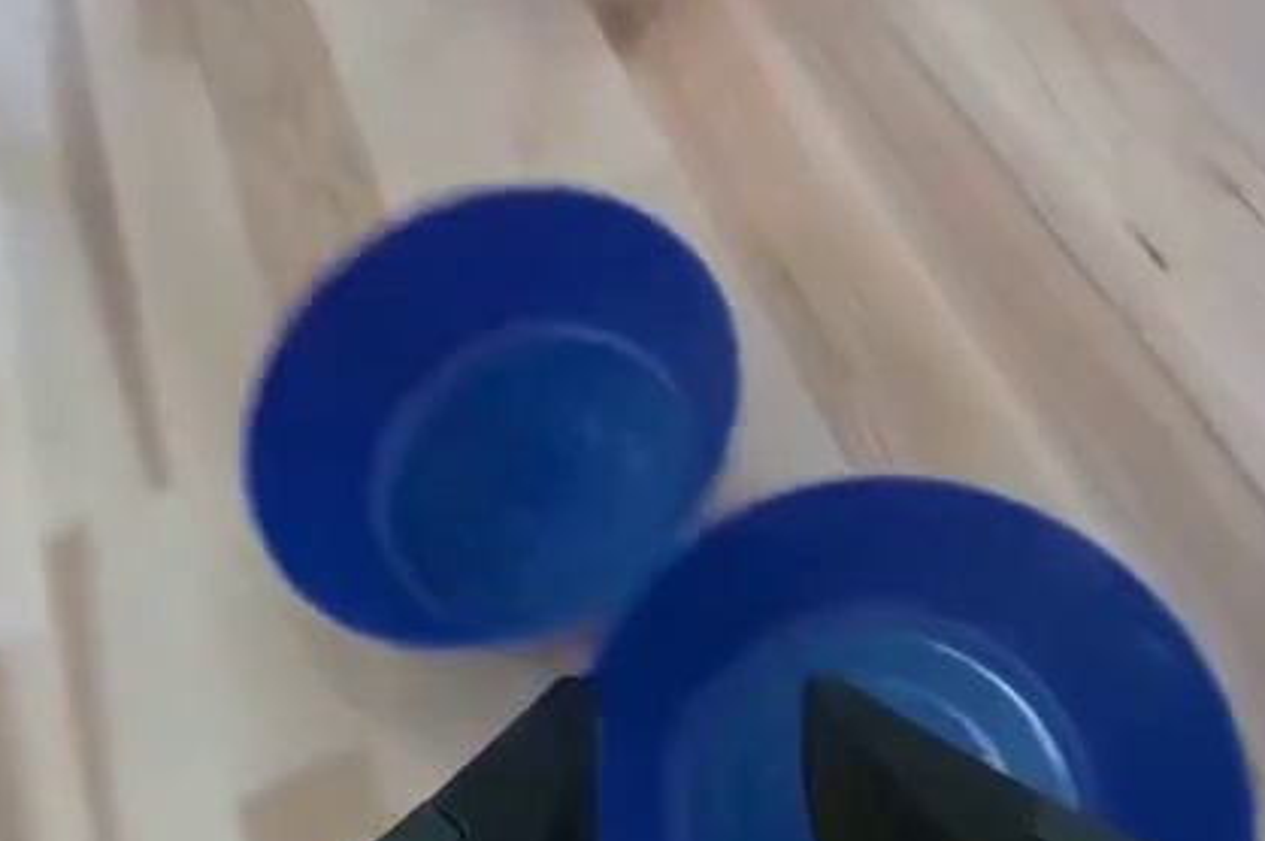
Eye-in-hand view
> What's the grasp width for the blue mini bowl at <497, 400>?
11.7 cm.
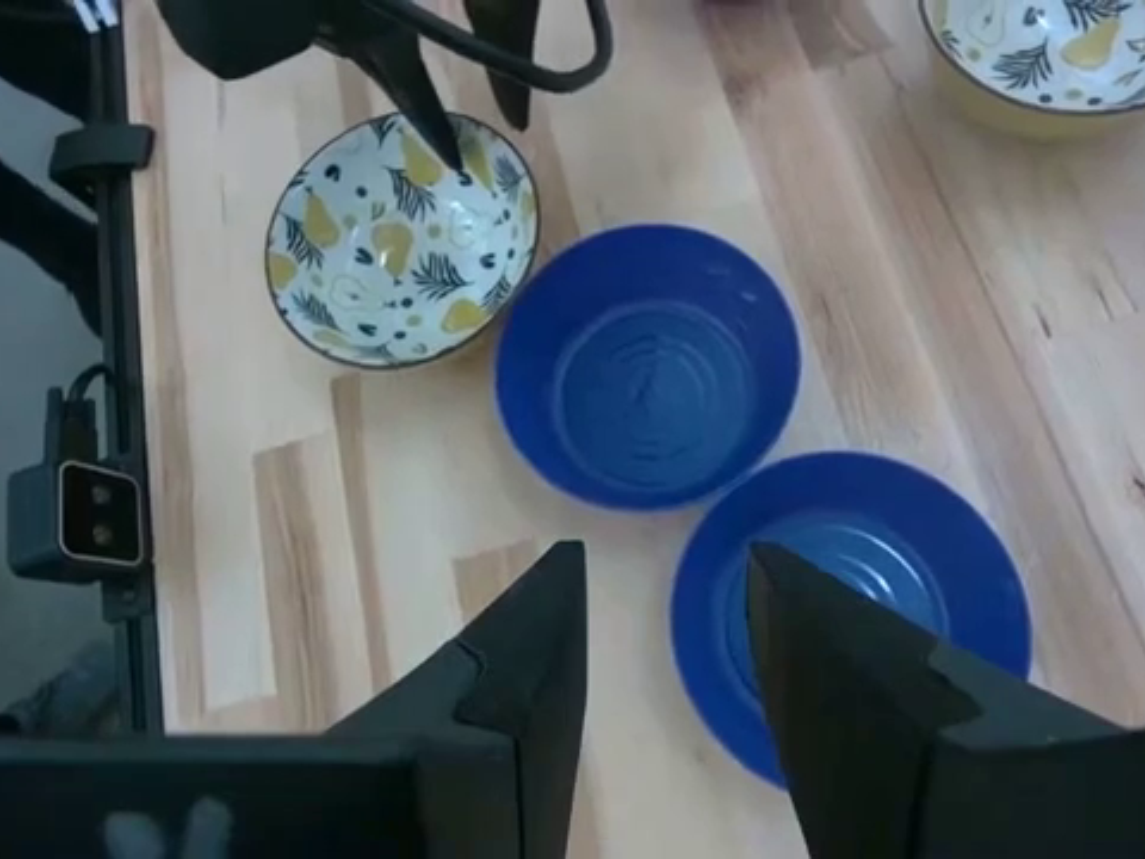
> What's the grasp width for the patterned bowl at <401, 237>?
12.0 cm.
